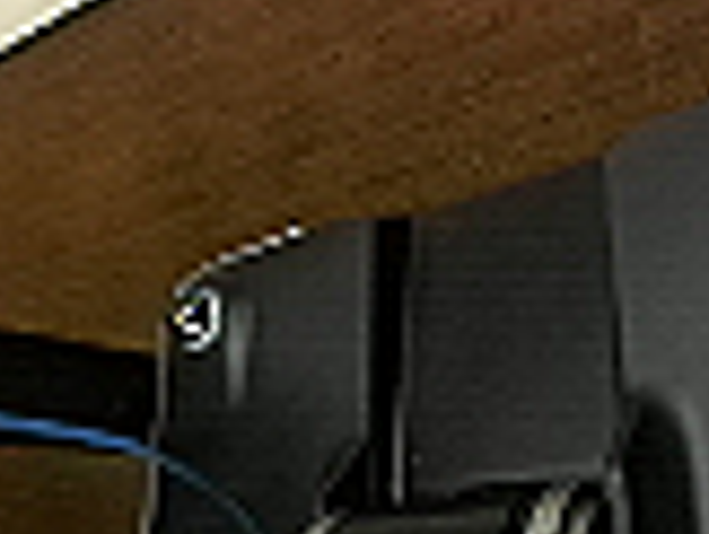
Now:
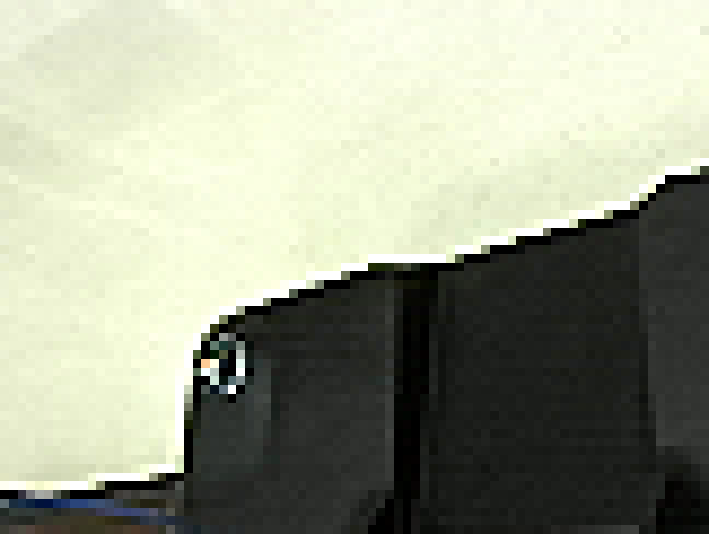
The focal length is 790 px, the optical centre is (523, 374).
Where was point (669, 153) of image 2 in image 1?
hidden
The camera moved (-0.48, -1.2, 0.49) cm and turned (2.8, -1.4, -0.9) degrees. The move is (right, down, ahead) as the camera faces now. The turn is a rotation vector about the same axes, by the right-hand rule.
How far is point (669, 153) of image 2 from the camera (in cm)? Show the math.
In image 1: hidden, so can't triangulate
Estimated depth ≈ 82.9 cm
